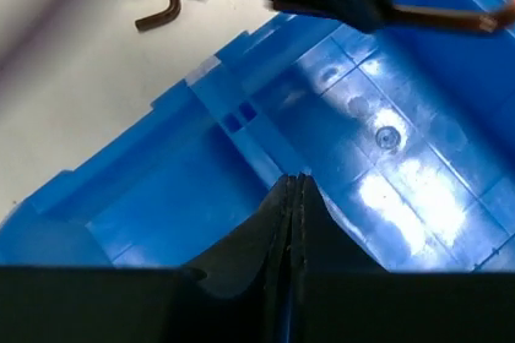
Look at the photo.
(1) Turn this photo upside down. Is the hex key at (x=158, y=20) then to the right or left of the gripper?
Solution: Right
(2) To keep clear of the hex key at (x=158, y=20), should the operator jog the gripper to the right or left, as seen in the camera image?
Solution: Right
